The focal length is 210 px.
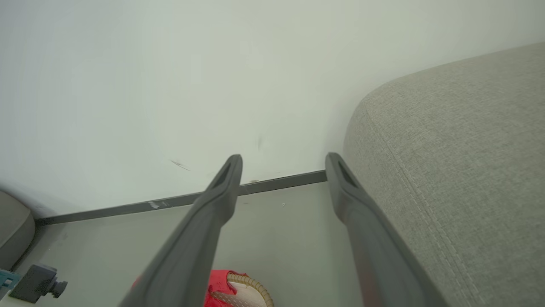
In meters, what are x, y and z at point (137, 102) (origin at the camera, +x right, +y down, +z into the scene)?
(-0.319, -0.116, 0.480)

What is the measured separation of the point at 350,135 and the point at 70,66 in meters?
0.593

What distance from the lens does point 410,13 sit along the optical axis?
34.0cm

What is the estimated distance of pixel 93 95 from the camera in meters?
0.470

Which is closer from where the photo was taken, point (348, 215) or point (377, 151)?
point (348, 215)

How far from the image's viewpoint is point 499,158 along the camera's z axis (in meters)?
0.149

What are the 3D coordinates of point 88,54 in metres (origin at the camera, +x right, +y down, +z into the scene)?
(-0.382, -0.203, 0.410)

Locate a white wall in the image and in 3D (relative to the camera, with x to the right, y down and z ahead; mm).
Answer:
(170, 85), at (-224, -147, 449)

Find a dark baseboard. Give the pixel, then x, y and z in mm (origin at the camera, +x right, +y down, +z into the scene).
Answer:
(128, 207), at (-535, 205, 752)

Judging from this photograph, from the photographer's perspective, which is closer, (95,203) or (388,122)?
(388,122)

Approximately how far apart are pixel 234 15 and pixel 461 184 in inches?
15.64

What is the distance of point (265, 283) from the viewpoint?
46.5 cm

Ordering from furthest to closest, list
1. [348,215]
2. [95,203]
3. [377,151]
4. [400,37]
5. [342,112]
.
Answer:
[95,203]
[342,112]
[400,37]
[377,151]
[348,215]

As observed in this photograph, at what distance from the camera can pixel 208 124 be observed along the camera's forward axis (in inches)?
20.14

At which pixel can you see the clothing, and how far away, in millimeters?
(217, 284), 351 millimeters

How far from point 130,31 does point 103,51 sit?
0.269ft

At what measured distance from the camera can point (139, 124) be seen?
1.703 feet

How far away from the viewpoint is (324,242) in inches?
19.53

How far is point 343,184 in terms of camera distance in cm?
8.3

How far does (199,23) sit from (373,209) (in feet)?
1.396

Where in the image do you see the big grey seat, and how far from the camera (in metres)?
(460, 170), 0.160 metres
